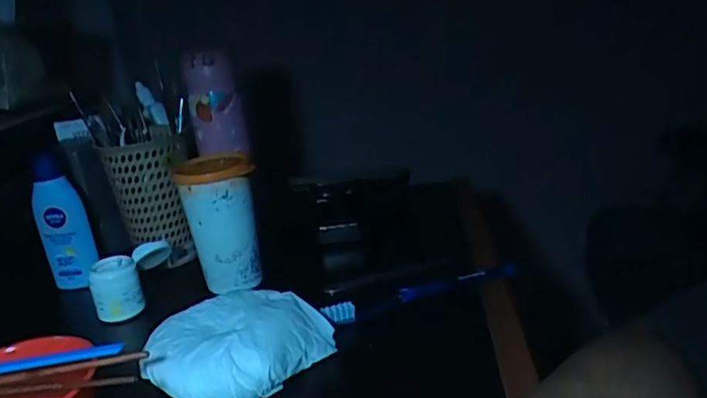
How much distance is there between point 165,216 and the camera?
64.0cm

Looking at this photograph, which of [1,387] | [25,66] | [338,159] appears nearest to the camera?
[1,387]

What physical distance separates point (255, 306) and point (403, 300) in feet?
0.425

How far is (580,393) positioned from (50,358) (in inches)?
13.09

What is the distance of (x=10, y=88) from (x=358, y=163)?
21.13 inches

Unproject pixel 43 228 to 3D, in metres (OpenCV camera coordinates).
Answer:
(-0.322, 0.030, 0.619)

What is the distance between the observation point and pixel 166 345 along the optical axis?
0.440 m

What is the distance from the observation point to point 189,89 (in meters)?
0.646

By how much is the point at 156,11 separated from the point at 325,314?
59.2 centimetres

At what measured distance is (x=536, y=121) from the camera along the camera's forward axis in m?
0.910

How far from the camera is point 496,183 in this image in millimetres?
1047

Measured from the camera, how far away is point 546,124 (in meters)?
0.944

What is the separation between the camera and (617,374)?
30.3 centimetres

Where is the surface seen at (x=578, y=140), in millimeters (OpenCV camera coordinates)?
(378, -97, 1038)

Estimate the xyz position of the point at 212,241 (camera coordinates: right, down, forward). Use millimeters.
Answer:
(-132, 40, 564)

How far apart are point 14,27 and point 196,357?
494 mm

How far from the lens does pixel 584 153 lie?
1075 millimetres

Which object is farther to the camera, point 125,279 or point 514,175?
point 514,175

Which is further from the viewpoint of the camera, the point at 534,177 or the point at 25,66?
the point at 534,177

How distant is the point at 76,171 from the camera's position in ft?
2.140

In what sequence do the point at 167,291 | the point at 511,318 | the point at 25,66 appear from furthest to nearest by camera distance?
1. the point at 25,66
2. the point at 167,291
3. the point at 511,318

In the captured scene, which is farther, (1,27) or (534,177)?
(534,177)

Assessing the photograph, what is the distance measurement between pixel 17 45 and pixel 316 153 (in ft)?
1.554
